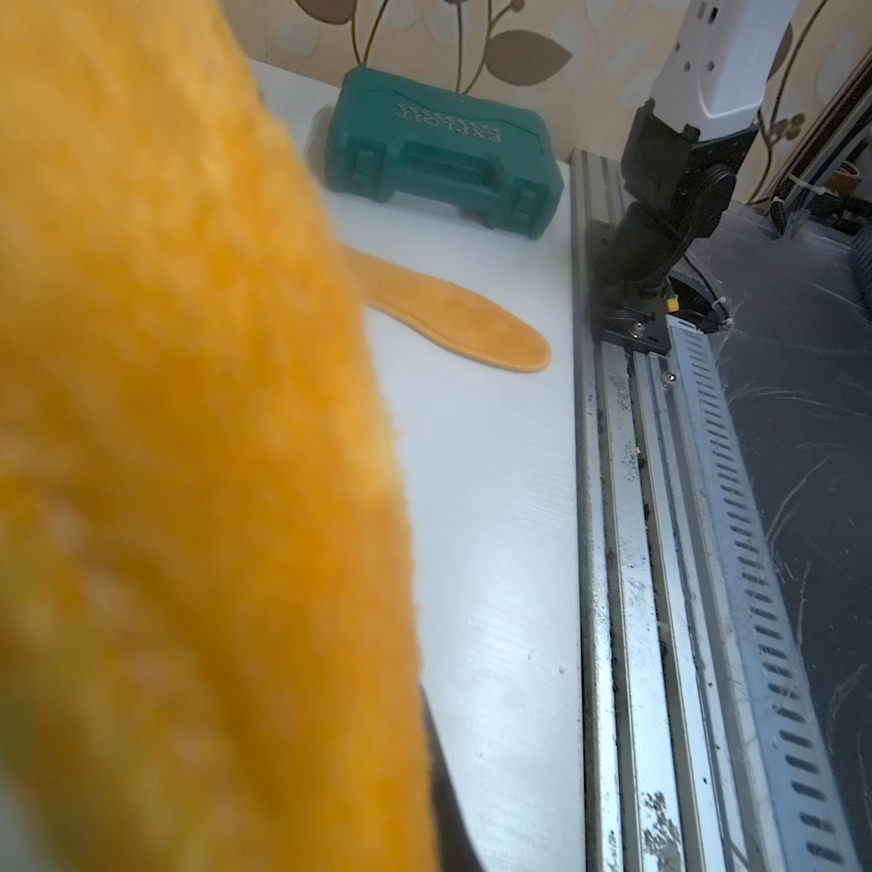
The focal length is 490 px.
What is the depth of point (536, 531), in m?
0.31
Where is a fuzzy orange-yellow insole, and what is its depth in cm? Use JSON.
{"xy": [455, 316], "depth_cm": 40.6}
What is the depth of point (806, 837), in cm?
22.9
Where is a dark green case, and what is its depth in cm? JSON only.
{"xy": [436, 143], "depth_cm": 48.4}
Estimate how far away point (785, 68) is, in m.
0.59
